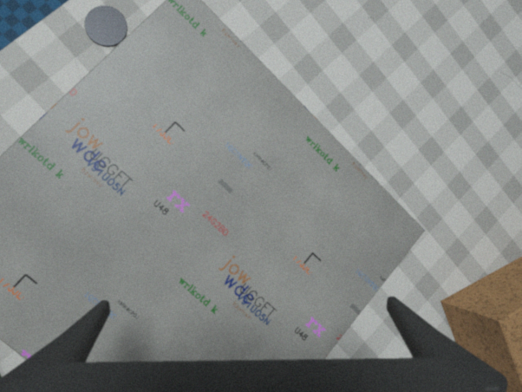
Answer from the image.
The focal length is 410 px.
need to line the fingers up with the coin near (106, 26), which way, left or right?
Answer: Left
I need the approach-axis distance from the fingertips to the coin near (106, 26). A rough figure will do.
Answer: Approx. 13 cm
